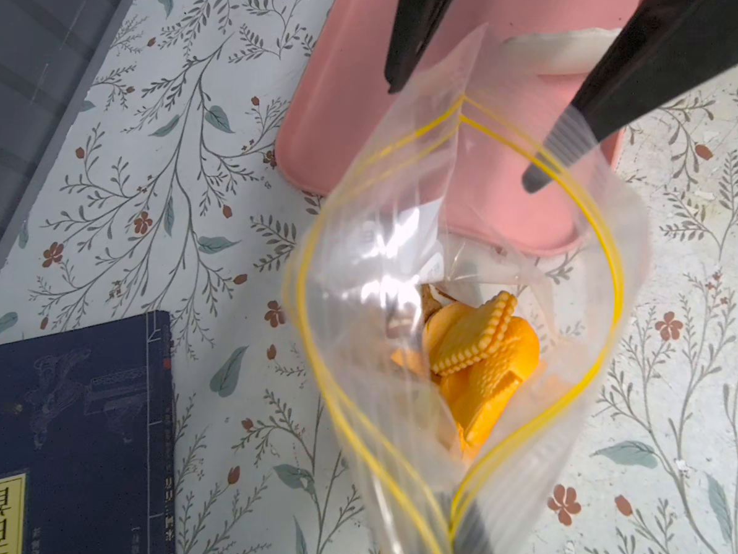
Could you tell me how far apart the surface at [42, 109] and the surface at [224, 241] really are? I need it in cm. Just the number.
23.8
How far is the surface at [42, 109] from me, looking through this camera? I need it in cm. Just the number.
42.2
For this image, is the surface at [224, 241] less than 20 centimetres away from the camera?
No
